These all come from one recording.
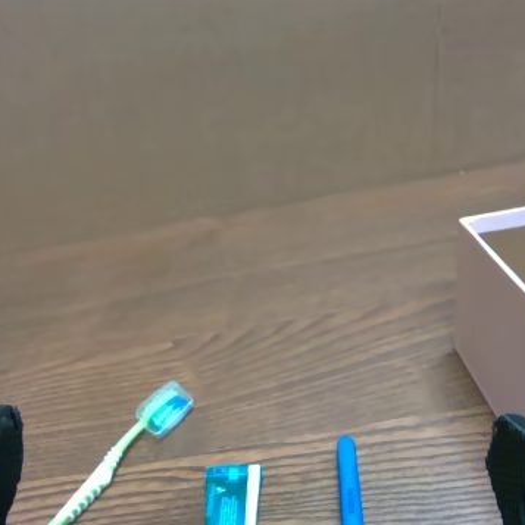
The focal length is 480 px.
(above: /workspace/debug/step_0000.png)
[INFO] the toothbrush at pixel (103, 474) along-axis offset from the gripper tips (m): 0.132
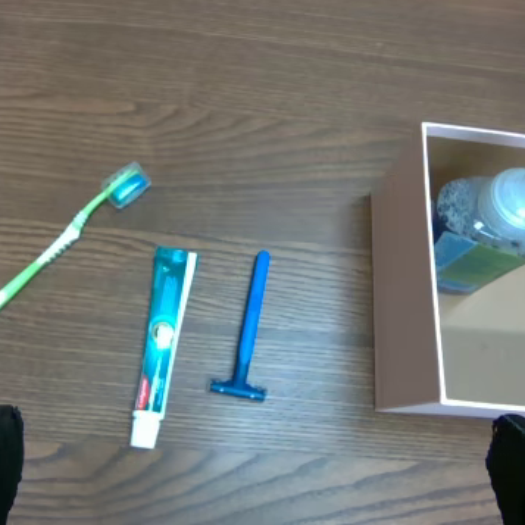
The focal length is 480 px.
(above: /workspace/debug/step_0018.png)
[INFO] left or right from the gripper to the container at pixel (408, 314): right
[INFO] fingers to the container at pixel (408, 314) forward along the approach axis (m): 0.196
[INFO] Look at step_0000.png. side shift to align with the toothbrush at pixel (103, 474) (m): left: 0.094
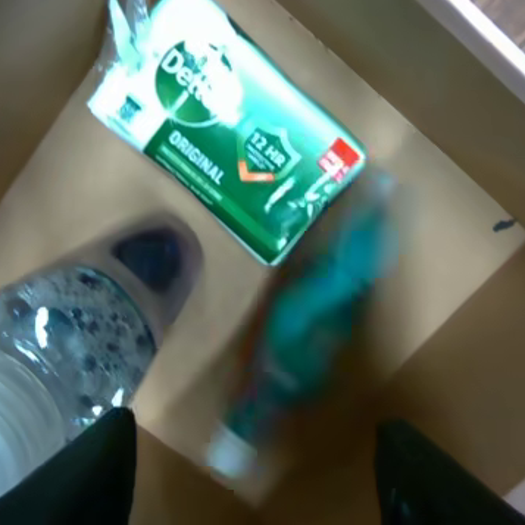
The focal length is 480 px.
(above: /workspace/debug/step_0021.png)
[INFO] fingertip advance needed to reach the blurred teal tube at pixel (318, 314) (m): 0.108
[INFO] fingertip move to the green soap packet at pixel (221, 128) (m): left: 0.012, then up: 0.041, then forward: 0.096
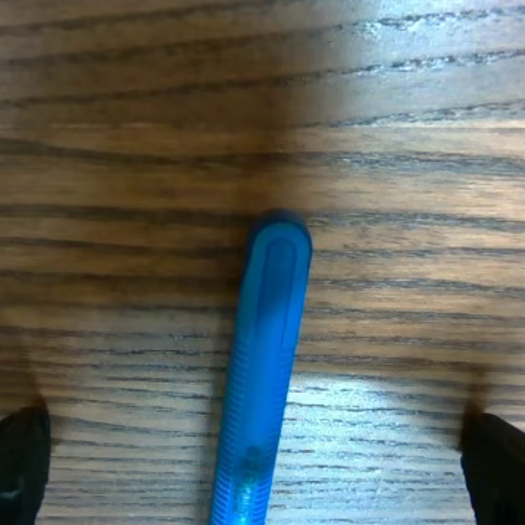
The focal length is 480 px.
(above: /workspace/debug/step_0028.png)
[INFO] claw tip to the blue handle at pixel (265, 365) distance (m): 0.025
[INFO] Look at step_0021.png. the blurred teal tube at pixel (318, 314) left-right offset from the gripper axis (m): right: 0.027
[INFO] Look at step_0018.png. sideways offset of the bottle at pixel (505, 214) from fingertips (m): right: 0.149
